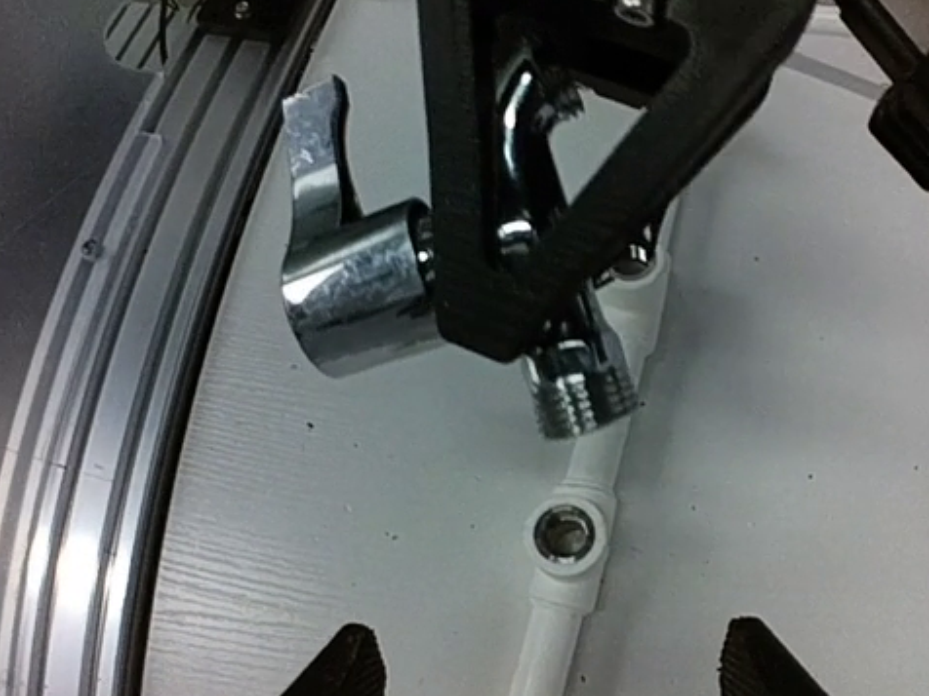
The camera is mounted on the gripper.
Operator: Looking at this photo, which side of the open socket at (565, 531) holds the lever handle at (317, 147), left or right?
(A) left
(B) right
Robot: A
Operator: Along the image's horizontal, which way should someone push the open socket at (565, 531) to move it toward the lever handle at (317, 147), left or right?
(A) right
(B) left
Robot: B
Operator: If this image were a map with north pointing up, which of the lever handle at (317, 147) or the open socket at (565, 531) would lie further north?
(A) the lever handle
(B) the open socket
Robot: A
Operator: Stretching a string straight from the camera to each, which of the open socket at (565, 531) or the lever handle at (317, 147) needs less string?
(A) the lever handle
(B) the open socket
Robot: A
